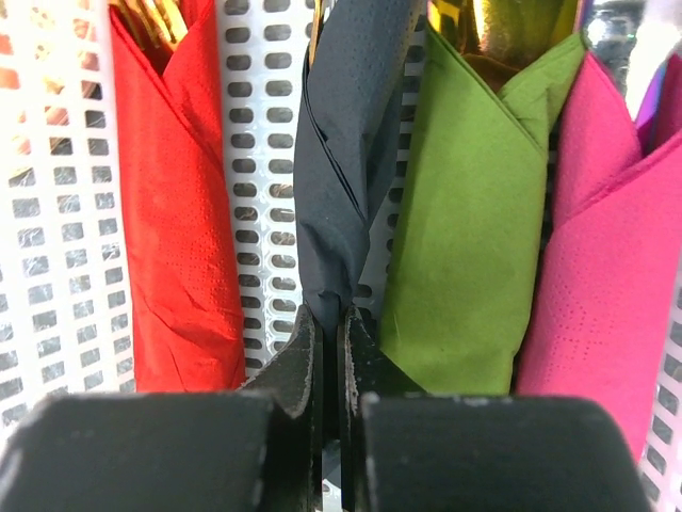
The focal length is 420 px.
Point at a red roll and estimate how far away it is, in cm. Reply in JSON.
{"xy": [177, 214], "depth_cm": 15.3}
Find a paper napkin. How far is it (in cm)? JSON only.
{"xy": [341, 180], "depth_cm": 12.1}
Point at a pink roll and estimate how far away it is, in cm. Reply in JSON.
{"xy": [607, 256], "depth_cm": 11.4}
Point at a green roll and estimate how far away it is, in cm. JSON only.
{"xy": [469, 214], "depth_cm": 12.0}
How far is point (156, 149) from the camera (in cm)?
14.8
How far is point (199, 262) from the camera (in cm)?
15.8
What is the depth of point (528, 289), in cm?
12.2
